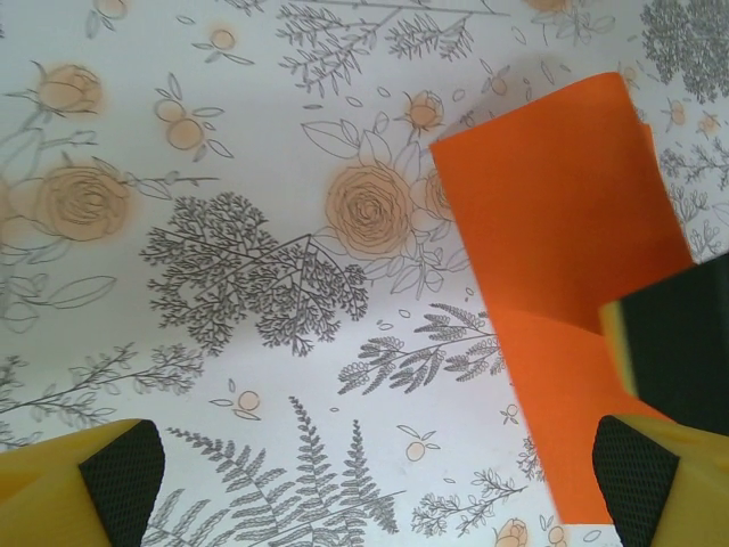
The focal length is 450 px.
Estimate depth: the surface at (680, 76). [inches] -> 10.9 in.
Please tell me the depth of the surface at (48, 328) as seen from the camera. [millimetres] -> 144 mm.
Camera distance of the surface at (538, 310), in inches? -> 7.8 in.
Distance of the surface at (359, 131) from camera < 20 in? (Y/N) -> Y.
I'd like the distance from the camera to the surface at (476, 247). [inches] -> 8.0 in.
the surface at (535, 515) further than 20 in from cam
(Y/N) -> N.
